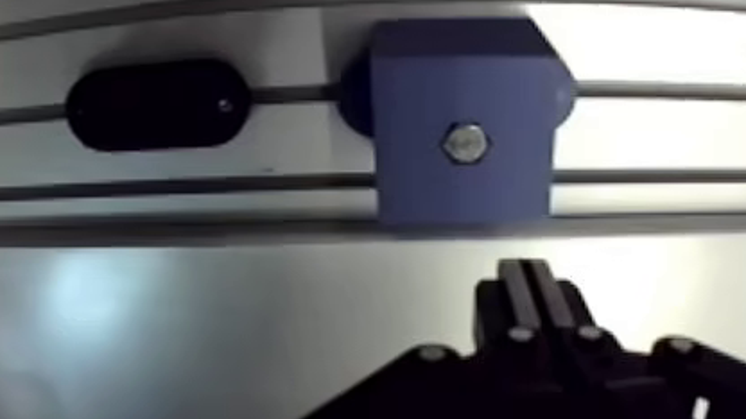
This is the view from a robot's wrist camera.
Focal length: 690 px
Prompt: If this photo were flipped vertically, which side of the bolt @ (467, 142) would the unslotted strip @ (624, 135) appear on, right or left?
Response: right

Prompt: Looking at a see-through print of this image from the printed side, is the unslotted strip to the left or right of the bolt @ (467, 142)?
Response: right

